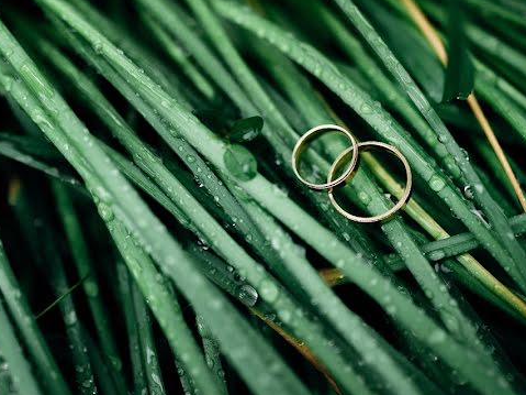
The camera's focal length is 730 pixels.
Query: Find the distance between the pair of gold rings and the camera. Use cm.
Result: 20.0
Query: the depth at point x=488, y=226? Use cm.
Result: 19.4
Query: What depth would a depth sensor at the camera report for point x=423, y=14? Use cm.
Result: 25.0
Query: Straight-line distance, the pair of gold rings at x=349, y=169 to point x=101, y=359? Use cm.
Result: 8.8
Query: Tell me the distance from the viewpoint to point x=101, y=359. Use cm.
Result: 20.7
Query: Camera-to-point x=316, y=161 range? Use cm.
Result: 21.1
